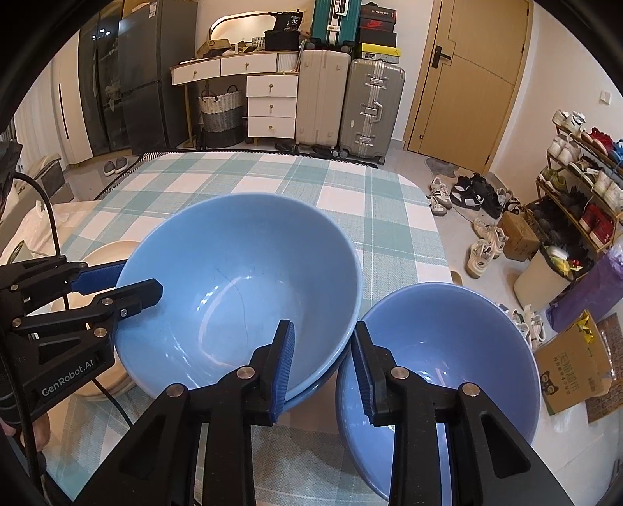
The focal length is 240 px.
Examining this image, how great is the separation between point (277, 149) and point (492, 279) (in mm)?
1739

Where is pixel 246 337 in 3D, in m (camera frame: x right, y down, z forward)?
(-0.062, 0.055, 0.183)

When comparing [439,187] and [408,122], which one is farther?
[408,122]

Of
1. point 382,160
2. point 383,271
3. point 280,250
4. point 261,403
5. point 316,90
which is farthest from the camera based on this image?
point 382,160

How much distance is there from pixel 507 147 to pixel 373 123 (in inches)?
63.20

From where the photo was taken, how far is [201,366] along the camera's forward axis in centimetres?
15.6

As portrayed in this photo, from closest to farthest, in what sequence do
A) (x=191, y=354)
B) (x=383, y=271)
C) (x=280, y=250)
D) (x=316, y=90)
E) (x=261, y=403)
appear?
(x=261, y=403) → (x=191, y=354) → (x=280, y=250) → (x=383, y=271) → (x=316, y=90)

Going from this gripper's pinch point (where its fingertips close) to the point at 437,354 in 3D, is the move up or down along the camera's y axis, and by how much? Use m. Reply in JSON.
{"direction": "down", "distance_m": 0.046}

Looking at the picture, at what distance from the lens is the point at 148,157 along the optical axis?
1584 mm

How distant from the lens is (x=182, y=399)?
59 millimetres

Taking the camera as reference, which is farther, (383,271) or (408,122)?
(408,122)

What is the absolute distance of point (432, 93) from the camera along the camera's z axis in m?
1.558

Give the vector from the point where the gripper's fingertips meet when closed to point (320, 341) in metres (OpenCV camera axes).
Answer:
(-0.003, 0.012, 0.026)

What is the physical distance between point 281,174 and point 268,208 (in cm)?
31.4

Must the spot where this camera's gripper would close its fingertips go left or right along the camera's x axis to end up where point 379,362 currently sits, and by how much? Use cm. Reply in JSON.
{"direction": "right", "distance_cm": 2.1}

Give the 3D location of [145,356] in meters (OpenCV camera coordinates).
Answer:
(-0.119, 0.058, 0.121)

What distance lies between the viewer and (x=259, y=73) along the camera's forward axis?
1227mm

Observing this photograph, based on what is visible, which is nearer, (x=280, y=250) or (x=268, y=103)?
(x=280, y=250)

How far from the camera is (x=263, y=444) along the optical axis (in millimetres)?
173

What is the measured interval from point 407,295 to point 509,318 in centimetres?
11.2

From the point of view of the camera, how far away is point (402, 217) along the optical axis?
0.411 metres

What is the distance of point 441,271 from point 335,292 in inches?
9.64

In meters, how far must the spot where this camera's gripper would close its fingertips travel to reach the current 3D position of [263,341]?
0.074

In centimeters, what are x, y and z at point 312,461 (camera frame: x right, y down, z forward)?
(-0.9, 17.5, 16.7)

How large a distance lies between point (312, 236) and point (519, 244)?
1.492 m

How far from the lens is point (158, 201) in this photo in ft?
1.267

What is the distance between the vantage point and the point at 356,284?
0.135 m
